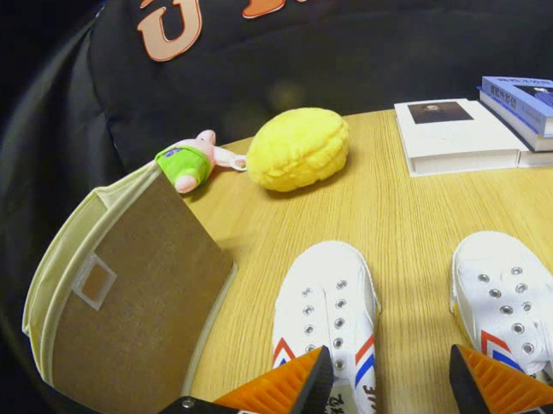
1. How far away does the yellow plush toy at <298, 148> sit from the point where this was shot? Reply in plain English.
The photo places the yellow plush toy at <298, 148> at a depth of 0.363 m.
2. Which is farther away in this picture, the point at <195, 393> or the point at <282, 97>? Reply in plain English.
Depth comparison of the point at <195, 393> and the point at <282, 97>: the farther is the point at <282, 97>.
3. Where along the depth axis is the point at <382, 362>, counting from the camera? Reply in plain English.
The point at <382, 362> lies at roughly 0.170 m from the camera.
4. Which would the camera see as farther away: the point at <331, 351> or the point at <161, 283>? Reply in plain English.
Out of the point at <331, 351> and the point at <161, 283>, the one further from the camera is the point at <161, 283>.
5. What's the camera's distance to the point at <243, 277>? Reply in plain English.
The photo places the point at <243, 277> at a depth of 0.324 m.
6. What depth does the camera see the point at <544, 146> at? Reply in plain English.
The point at <544, 146> appears at a camera distance of 0.230 m.
